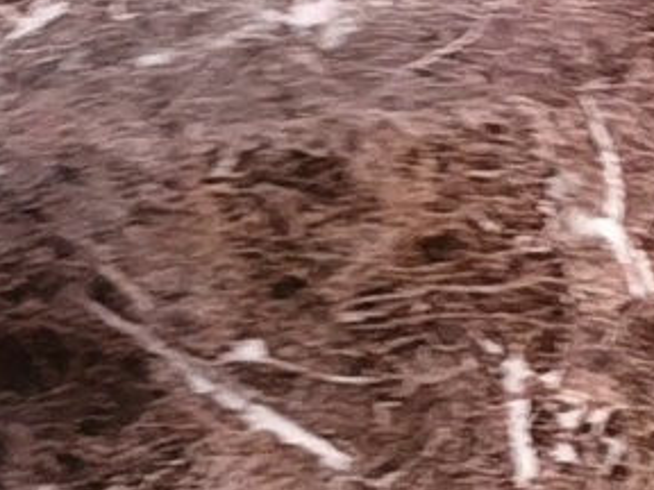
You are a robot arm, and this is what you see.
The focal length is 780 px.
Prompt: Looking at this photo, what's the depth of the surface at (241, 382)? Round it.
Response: 0.21 m.

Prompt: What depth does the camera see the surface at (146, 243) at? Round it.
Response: 0.22 m.

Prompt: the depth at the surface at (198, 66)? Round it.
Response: 0.23 m.

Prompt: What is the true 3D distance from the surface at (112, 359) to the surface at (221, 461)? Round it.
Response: 0.04 m.

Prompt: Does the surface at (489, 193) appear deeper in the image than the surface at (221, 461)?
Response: Yes.

